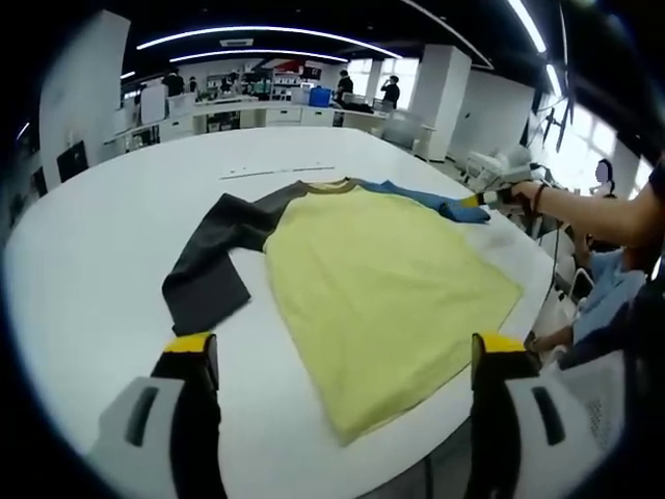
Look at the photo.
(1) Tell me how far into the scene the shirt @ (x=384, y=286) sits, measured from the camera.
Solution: 26 centimetres
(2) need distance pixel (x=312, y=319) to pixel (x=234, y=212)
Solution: 20 centimetres
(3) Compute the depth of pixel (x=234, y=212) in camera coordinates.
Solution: 30 centimetres
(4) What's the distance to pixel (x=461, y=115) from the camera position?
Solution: 400 centimetres
